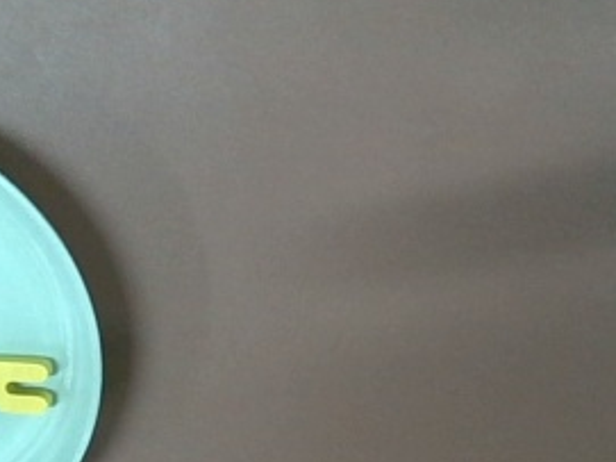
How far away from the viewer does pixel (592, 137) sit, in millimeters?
I'd estimate 361 mm.
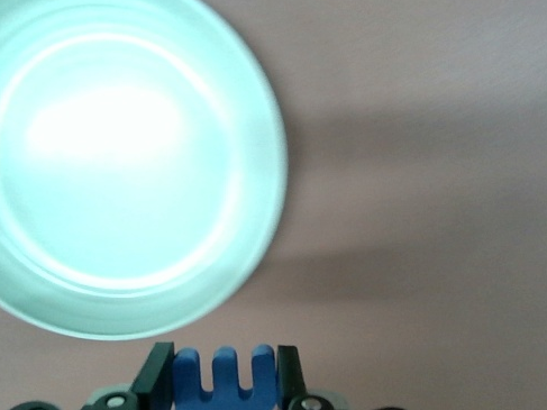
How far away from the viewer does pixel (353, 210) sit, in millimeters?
I'd estimate 262 mm.
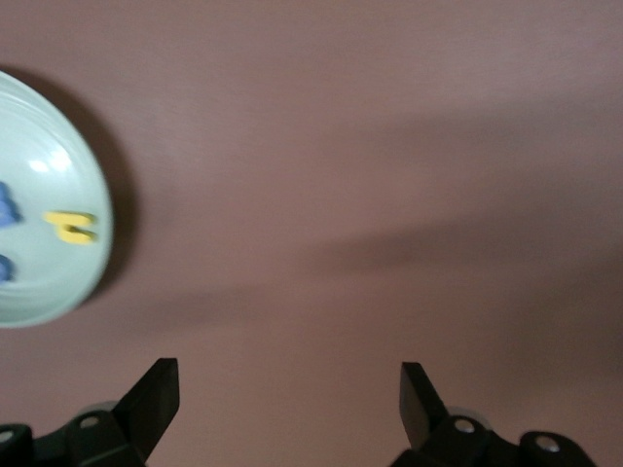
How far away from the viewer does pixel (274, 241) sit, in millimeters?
I'd estimate 306 mm.
